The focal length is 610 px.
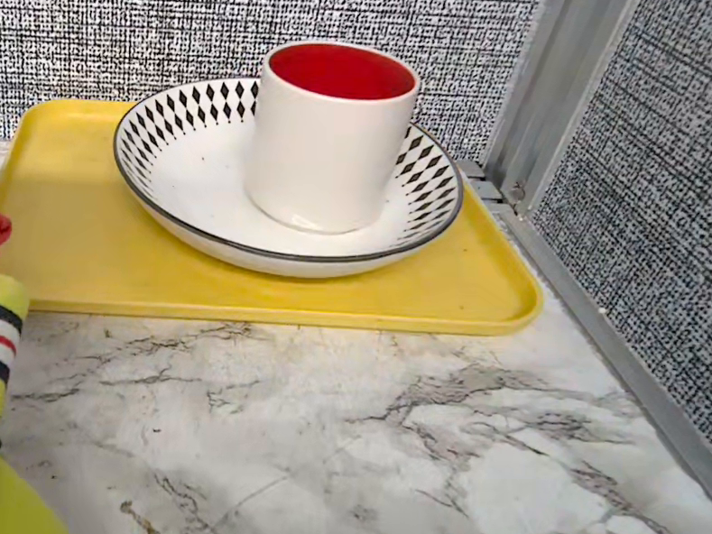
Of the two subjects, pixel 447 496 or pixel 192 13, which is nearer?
pixel 447 496

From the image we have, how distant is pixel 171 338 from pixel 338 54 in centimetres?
18.6

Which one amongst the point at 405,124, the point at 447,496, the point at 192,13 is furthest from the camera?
the point at 192,13

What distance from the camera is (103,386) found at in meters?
0.26

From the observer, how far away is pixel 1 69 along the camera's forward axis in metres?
0.38

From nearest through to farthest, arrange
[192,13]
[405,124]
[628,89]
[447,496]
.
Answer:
[447,496] → [405,124] → [192,13] → [628,89]

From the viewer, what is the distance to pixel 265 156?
0.35 meters

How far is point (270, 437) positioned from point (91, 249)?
0.15m

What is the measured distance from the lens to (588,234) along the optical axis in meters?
0.50

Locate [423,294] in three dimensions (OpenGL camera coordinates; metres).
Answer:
(0.031, -0.014, -0.364)

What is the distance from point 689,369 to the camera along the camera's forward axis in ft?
1.41

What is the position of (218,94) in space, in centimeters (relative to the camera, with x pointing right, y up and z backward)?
(-9.4, 11.3, -41.5)

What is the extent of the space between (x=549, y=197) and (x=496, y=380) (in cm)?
23.2

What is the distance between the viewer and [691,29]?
438 millimetres

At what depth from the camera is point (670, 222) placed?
1.478ft

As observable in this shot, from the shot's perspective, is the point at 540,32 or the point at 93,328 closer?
the point at 93,328

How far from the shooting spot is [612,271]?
0.48 meters

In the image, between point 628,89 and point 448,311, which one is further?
point 628,89

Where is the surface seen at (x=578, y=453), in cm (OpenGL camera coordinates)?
(8.7, -7.4, -31.1)

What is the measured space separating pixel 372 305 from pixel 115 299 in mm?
136

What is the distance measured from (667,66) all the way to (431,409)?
26.9 centimetres

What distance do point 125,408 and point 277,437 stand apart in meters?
0.07

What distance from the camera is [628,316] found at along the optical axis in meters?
0.47
